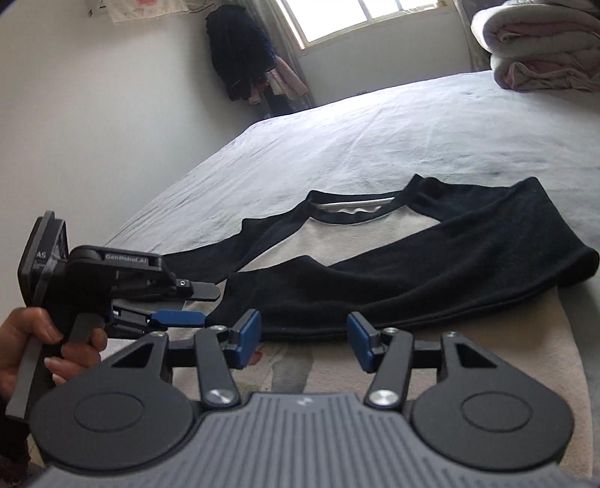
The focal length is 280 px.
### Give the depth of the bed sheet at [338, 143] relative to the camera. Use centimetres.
The bed sheet at [338, 143] lies at roughly 64.5 centimetres from the camera.

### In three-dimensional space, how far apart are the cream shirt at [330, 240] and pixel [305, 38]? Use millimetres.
The segment joining the cream shirt at [330, 240] and pixel [305, 38] has a length of 2648 millimetres.

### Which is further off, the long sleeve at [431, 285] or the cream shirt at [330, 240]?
Given the long sleeve at [431, 285] and the cream shirt at [330, 240], the farther one from the lens is the cream shirt.

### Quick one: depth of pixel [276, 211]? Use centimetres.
The camera is separated from pixel [276, 211] by 45.6 centimetres.

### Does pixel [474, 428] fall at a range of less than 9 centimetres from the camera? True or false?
True

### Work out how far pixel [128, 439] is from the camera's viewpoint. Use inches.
Pixel [128, 439] has a depth from the camera of 1.5 inches.

